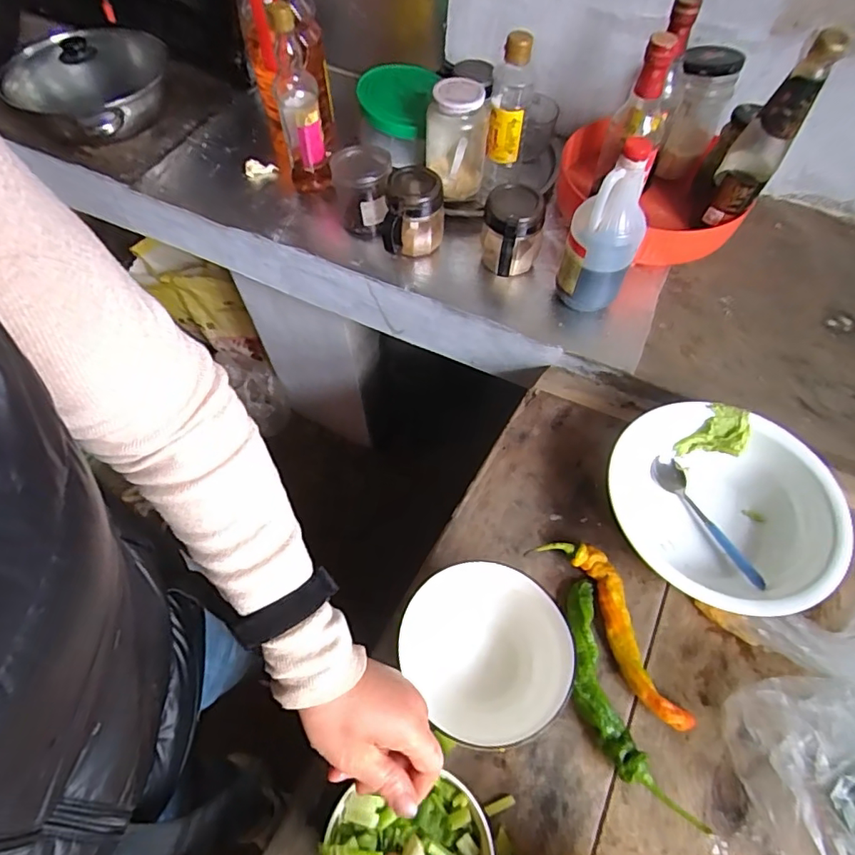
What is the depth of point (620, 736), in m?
0.478
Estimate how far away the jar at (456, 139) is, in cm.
78.9
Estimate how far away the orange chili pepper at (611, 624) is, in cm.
53.5
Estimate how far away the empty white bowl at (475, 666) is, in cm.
49.6
